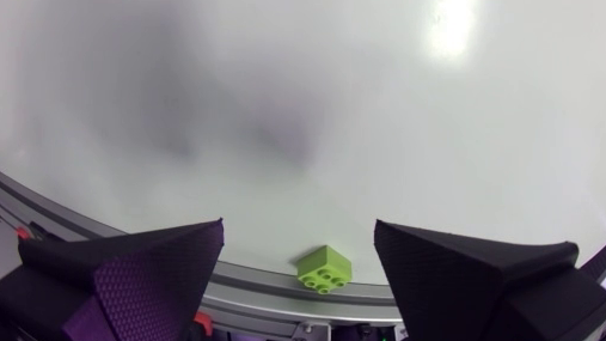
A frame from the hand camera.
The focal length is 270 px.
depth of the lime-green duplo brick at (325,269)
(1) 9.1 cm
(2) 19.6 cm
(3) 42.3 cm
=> (2) 19.6 cm
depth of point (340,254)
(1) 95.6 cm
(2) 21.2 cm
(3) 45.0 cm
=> (2) 21.2 cm
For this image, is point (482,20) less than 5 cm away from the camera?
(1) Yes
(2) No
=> (2) No
